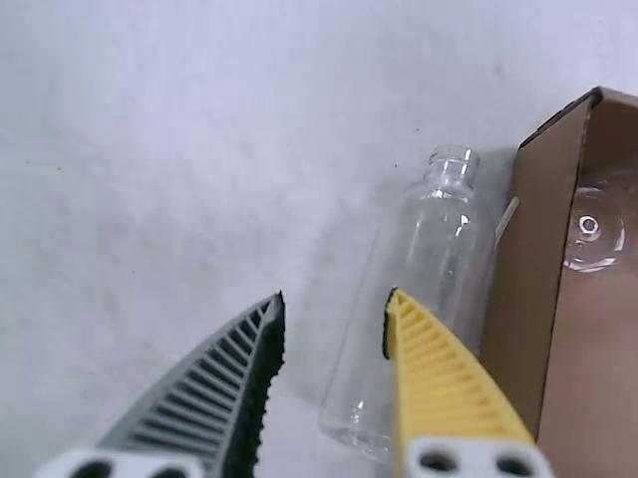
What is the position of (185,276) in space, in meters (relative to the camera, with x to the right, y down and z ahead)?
(-0.050, 0.013, 0.171)

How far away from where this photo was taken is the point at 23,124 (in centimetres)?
17.6

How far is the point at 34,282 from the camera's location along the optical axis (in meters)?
0.165

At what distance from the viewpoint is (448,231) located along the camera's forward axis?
0.605 feet

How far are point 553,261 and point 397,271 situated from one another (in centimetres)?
5.8

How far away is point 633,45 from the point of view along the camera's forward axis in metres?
0.213

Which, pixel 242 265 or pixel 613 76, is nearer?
pixel 242 265

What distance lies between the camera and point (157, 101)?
0.603 feet

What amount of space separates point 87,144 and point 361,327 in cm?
12.9

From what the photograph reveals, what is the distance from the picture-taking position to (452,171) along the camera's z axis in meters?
0.190

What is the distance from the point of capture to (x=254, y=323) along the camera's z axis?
0.374 ft

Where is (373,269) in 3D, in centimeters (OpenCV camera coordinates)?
(2.2, 1.1, 17.9)

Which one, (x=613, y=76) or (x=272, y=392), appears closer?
(x=272, y=392)

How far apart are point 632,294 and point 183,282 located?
0.595ft

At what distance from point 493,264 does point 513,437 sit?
0.110 metres

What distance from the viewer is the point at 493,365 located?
0.162 m

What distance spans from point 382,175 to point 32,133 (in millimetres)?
139

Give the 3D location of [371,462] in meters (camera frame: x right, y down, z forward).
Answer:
(0.019, 0.081, 0.165)

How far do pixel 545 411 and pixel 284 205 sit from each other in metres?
0.128

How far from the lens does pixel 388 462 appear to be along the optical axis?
0.543ft
